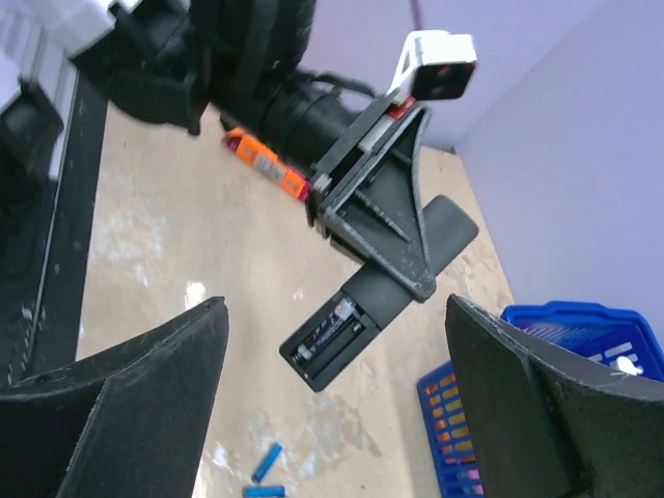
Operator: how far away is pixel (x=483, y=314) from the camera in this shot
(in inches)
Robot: Approximately 4.7 inches.
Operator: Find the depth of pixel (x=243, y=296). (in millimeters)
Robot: Maybe 522 millimeters.
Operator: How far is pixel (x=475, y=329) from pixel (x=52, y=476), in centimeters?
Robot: It's about 9.8 centimeters.
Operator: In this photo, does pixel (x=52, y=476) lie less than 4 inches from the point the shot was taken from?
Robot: Yes
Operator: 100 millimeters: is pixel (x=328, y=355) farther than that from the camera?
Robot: Yes
